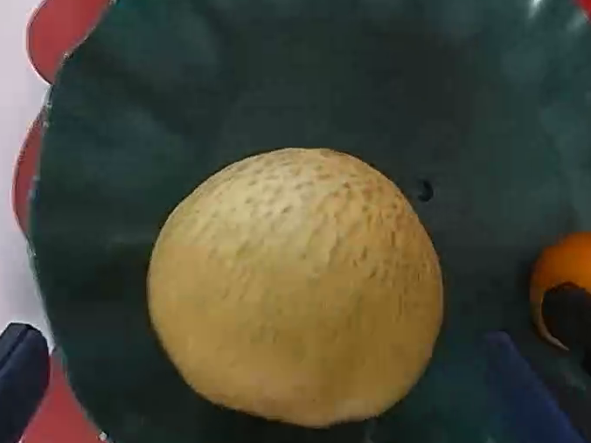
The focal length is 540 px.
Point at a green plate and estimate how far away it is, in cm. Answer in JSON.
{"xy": [349, 24], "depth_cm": 18.9}
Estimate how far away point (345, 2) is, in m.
0.190
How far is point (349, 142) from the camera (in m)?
0.175
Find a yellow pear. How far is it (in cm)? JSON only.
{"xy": [295, 284], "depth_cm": 9.2}
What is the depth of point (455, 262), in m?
0.168
